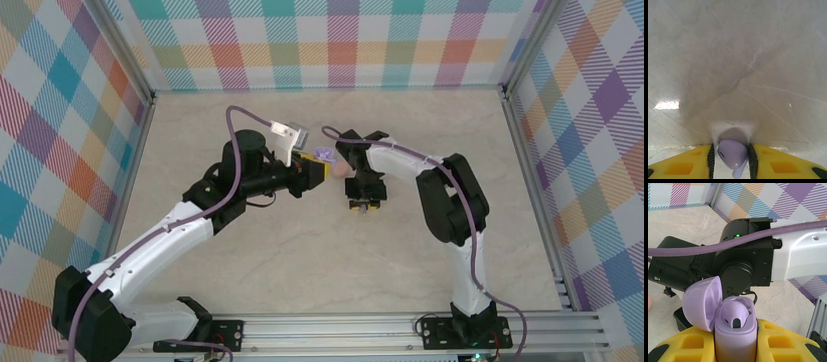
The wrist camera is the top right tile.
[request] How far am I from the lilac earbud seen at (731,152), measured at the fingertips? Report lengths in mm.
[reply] 9
